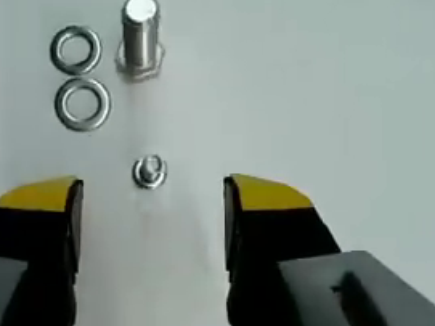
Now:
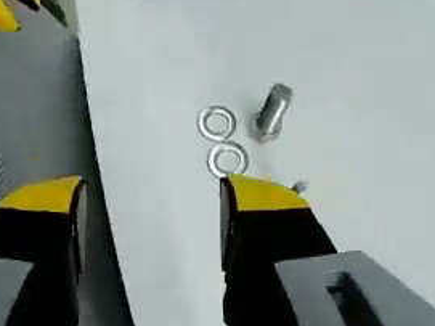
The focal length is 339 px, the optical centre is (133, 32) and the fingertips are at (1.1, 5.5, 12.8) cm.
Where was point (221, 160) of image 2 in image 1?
[75, 101]
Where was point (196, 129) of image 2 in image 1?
[49, 58]
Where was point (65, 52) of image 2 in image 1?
out of view
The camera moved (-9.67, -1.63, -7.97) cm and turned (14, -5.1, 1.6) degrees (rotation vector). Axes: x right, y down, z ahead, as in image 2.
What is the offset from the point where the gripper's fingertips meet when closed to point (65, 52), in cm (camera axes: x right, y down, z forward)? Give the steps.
Same point in image 1: out of view, so can't triangulate
Depth ≈ 37.3 cm
Right of the camera ≈ -7.7 cm
Down from the camera ≈ 2.2 cm
Offset = (right, down, depth) - fingertips = (-7.7, 2.2, 37.3) - (1.1, 5.5, 12.8) = (-8.8, -3.3, 24.5) cm
Between the fingers? no
